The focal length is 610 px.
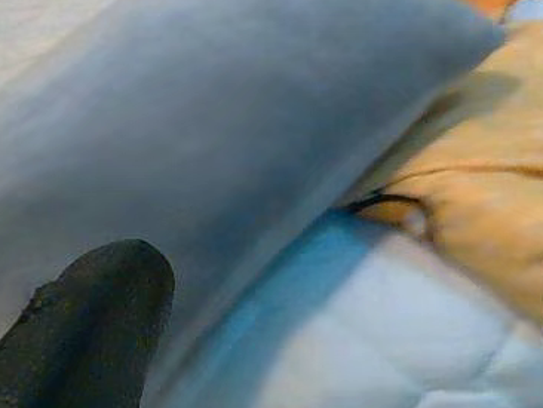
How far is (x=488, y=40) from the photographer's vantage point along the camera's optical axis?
0.41 metres

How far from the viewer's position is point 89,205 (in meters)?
0.30

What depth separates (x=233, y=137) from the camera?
326 millimetres

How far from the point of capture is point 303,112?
0.35 metres

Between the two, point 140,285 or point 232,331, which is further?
point 232,331

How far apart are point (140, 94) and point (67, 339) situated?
26.8cm

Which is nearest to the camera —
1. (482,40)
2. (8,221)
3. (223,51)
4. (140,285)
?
(140,285)

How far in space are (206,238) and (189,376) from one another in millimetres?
109

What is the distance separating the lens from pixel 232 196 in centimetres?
32.4

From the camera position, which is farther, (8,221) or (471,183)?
(471,183)

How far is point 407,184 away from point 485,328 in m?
0.10

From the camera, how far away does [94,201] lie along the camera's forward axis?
11.76 inches

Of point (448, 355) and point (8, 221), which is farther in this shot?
point (448, 355)

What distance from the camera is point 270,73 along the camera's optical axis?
342 mm

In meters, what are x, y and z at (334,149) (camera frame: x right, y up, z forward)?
(0.038, 0.032, 0.364)

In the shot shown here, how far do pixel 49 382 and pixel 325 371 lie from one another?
316 mm

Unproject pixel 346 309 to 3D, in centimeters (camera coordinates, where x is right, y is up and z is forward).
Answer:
(4.8, -6.7, 38.3)

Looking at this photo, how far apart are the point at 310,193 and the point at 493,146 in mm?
134

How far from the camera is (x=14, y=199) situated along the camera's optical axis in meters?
0.29

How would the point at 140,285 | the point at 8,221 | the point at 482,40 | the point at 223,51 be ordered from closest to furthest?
the point at 140,285
the point at 8,221
the point at 223,51
the point at 482,40

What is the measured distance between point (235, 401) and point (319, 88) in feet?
0.63

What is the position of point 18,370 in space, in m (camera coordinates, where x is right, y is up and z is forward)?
(-0.026, -0.018, 0.065)

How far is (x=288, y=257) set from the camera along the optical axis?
417 millimetres
